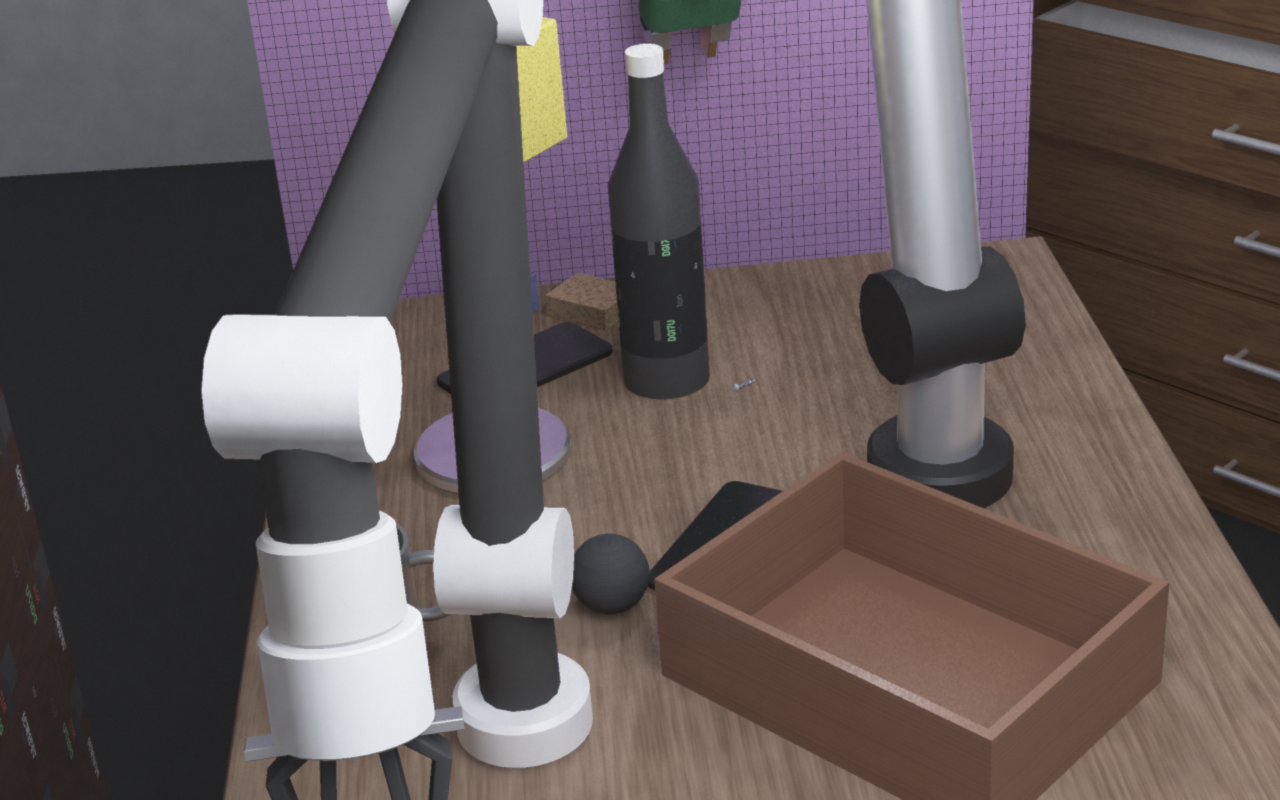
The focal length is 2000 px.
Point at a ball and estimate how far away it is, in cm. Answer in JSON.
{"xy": [609, 573], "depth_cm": 141.4}
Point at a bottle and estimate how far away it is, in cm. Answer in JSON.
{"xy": [657, 244], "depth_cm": 164.2}
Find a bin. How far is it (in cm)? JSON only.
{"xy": [917, 628], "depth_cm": 140.6}
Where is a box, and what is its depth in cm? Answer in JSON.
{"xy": [584, 301], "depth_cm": 183.8}
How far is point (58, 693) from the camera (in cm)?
203.9
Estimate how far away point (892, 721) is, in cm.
123.3
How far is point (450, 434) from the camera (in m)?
1.660
